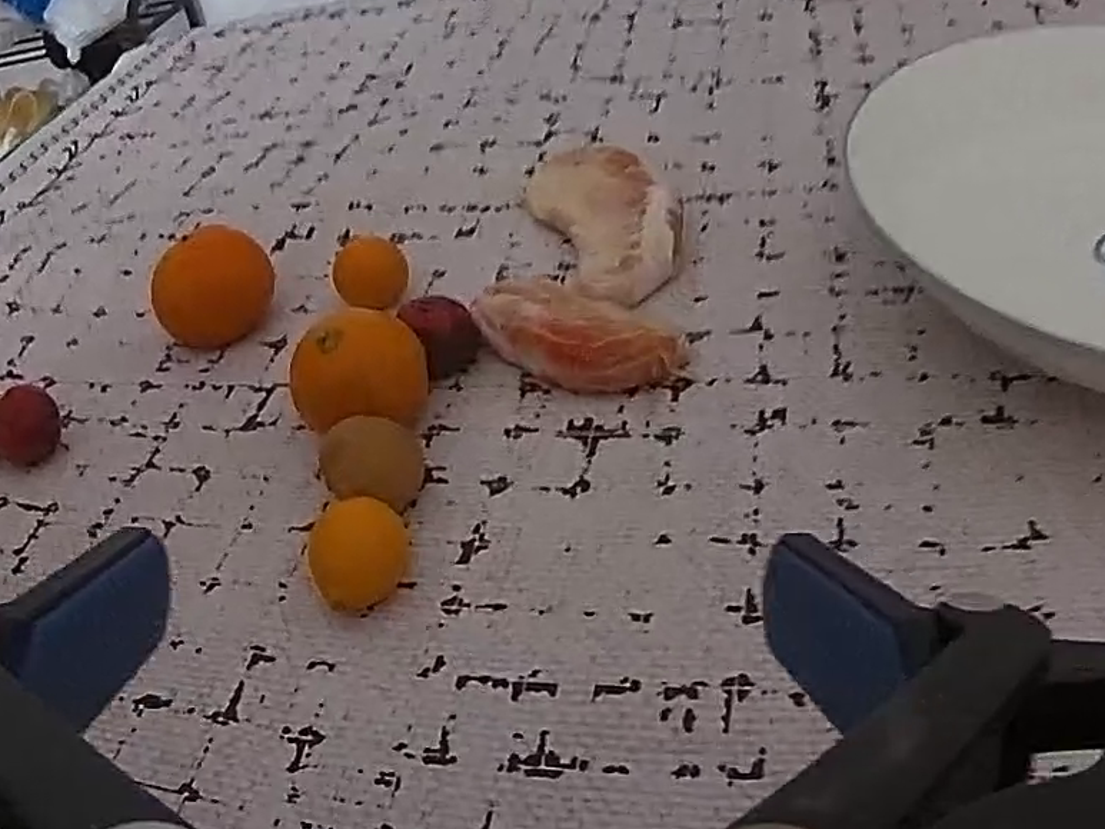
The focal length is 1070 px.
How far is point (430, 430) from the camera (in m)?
0.295
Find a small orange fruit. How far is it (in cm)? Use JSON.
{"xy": [213, 282], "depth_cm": 34.2}
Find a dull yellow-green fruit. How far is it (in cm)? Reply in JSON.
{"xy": [372, 456], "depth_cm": 25.9}
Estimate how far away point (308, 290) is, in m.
0.373
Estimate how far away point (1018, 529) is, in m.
0.216
